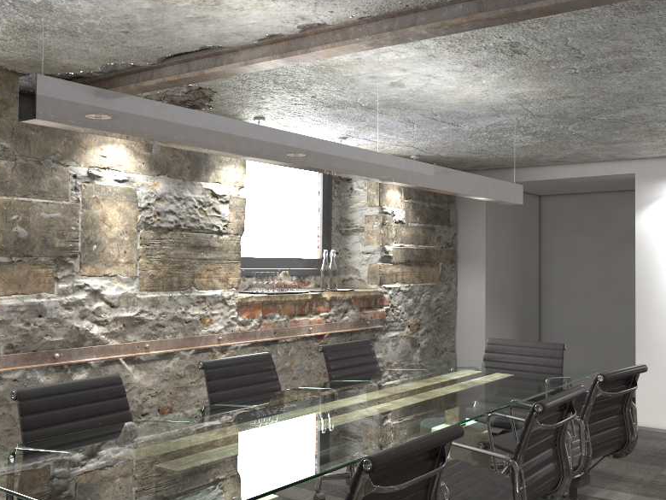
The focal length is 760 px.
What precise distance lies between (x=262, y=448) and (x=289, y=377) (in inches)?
109

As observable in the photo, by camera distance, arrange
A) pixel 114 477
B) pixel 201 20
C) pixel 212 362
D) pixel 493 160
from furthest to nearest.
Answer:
pixel 493 160, pixel 212 362, pixel 201 20, pixel 114 477

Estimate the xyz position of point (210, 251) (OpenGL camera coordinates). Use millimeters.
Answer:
(-729, -10, -4476)

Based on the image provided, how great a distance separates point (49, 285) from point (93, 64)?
3.51ft

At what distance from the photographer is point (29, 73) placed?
3.49m

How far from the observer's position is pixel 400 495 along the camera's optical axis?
2.03m

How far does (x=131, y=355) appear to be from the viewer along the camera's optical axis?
3911 millimetres

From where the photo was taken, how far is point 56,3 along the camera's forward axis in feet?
8.28

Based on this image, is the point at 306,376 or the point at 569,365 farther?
the point at 569,365

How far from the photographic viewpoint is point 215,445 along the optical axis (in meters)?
2.36

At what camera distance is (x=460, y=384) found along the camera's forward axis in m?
3.65

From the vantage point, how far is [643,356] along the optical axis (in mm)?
6184

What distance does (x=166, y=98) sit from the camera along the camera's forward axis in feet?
13.4

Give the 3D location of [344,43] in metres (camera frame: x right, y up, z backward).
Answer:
(0.04, 0.74, -2.71)

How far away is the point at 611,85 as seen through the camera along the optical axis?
3681 mm

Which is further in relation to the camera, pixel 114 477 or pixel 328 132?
pixel 328 132

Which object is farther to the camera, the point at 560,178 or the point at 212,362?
the point at 560,178

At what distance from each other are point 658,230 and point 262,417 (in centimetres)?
445

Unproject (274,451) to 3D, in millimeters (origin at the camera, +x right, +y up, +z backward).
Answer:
(-178, -610, -2299)

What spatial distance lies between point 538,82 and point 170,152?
1.99 metres

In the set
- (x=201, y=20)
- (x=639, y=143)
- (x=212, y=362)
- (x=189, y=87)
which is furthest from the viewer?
(x=639, y=143)

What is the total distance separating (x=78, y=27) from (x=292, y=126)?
7.08ft

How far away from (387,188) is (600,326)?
3.04m
